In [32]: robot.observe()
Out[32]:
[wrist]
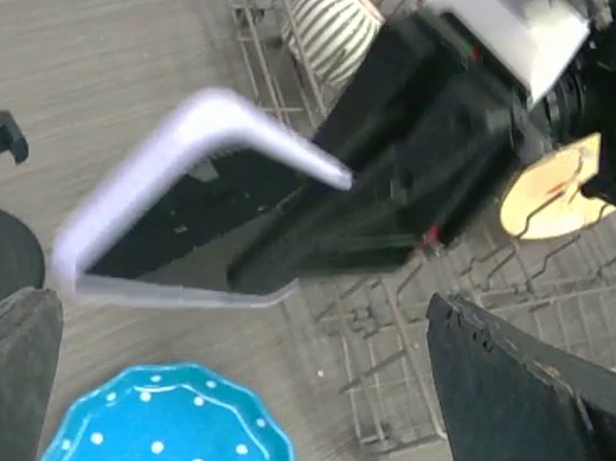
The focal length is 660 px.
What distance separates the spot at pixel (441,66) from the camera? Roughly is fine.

Approximately 247 millimetres.

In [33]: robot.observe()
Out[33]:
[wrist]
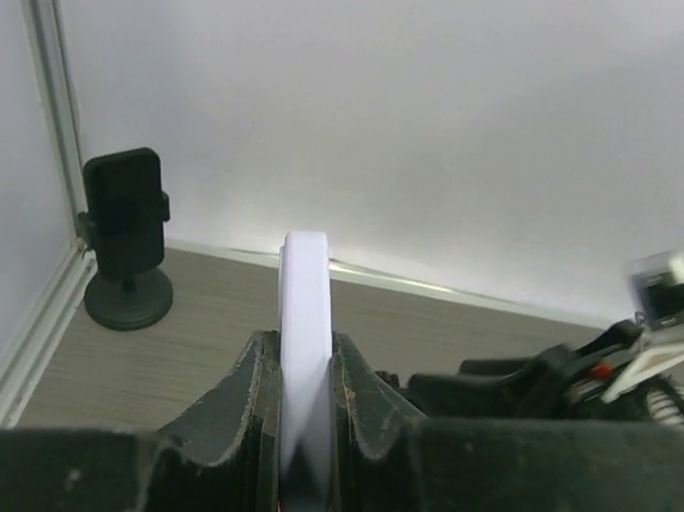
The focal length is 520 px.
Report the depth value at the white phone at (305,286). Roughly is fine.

Approximately 128 millimetres.

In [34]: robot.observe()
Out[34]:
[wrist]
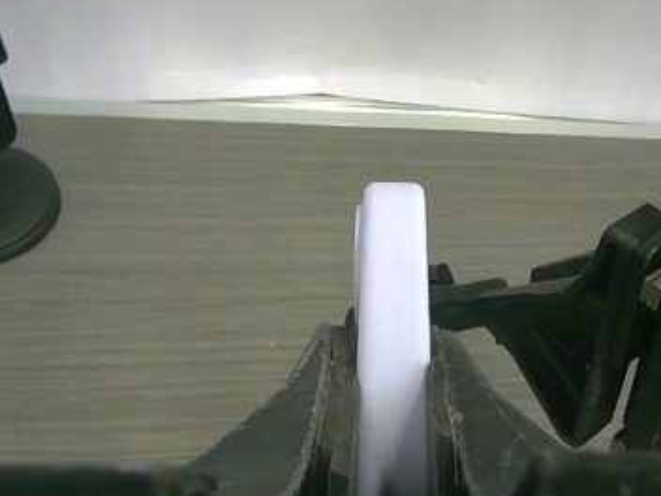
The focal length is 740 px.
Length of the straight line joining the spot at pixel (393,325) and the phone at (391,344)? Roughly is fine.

Approximately 4 millimetres.

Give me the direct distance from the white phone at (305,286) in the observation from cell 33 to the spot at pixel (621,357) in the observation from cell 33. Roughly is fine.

Approximately 206 millimetres.

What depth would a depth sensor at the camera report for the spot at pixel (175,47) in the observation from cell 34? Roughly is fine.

Approximately 682 millimetres.

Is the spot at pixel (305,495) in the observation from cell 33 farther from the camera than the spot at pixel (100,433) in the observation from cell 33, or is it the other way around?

The spot at pixel (305,495) in the observation from cell 33.

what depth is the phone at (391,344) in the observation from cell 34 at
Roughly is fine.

Approximately 117 millimetres.

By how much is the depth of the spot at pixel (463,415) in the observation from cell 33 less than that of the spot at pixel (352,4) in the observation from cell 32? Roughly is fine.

306 millimetres.

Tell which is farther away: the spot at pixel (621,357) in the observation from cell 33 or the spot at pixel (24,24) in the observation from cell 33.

The spot at pixel (24,24) in the observation from cell 33.

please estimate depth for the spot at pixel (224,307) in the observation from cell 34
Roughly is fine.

Approximately 565 millimetres.

